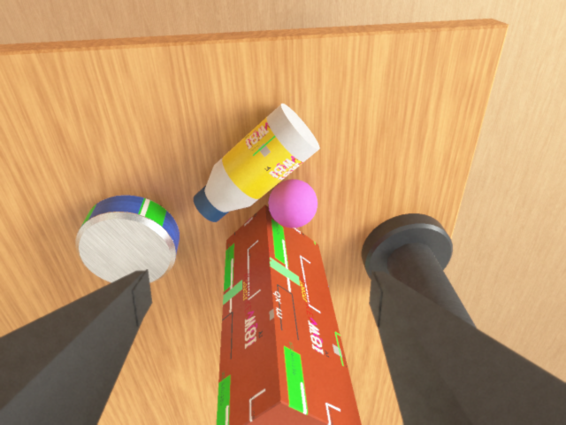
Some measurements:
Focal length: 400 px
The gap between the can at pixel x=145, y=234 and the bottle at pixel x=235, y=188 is 37 mm.
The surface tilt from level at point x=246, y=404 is 90 deg.
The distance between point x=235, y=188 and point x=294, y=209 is 53 mm.
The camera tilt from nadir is 35 deg.
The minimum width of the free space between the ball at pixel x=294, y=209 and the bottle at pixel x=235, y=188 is 6 mm.
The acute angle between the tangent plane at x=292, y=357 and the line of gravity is 0 deg.
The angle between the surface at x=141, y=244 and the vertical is 90 deg.
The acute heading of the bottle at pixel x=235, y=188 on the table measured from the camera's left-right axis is 42 deg.
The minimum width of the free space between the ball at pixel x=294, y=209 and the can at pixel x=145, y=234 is 89 mm.
